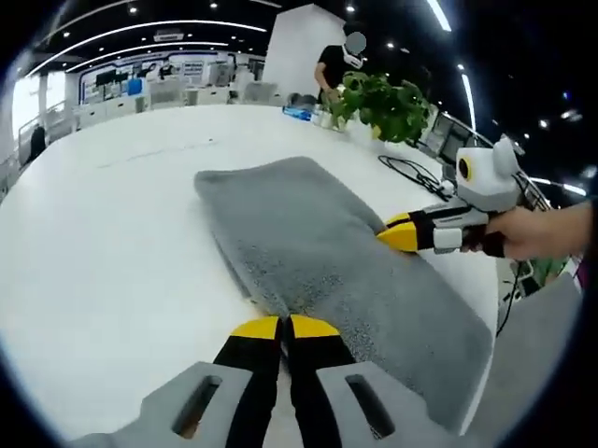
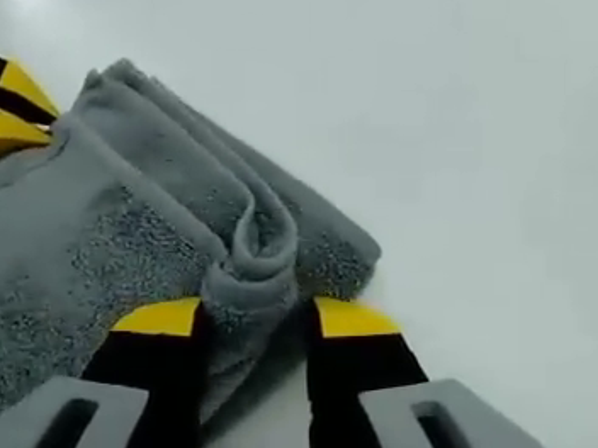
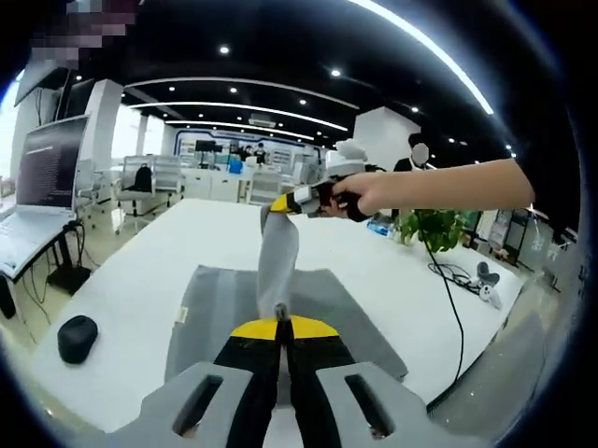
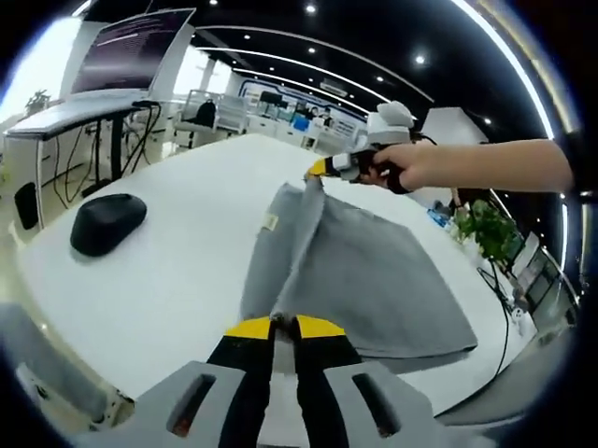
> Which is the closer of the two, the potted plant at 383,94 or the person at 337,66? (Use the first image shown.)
The potted plant.
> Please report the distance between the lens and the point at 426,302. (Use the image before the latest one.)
44.2 centimetres.
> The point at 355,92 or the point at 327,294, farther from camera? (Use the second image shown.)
The point at 355,92.
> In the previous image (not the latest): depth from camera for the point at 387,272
60.8 centimetres.
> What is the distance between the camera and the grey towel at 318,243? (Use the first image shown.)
16.9 centimetres.
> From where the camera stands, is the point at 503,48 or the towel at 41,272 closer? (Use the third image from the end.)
The towel at 41,272.
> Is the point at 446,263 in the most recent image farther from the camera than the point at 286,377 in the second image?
Yes.
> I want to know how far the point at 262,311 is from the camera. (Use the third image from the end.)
11.5 centimetres.
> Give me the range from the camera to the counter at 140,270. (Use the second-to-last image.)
35.0 centimetres.
